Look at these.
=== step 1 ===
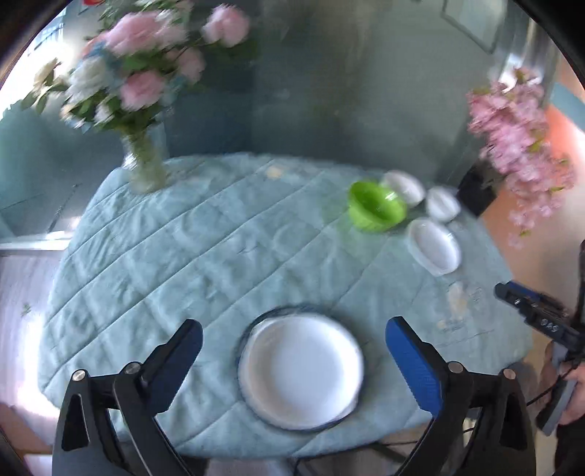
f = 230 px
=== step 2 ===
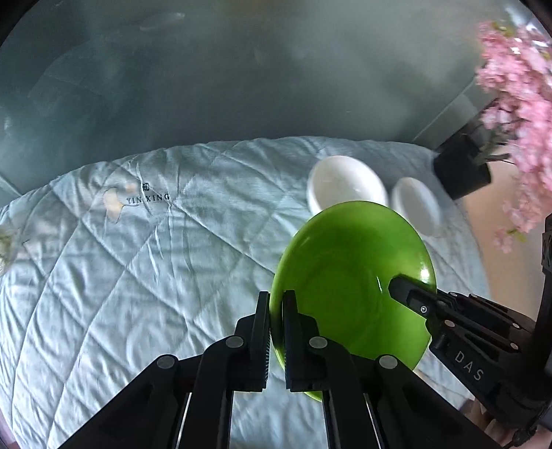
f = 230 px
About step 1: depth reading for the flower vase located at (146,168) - 38.4 cm.
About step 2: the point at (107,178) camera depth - 22.6 cm.
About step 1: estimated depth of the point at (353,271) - 37.1 cm.
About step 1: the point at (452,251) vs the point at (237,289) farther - The point at (452,251).
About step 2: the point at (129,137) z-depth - 36.1 cm.
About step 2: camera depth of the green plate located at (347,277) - 16.5 cm.
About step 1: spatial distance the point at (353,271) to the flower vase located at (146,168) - 46.7 cm.
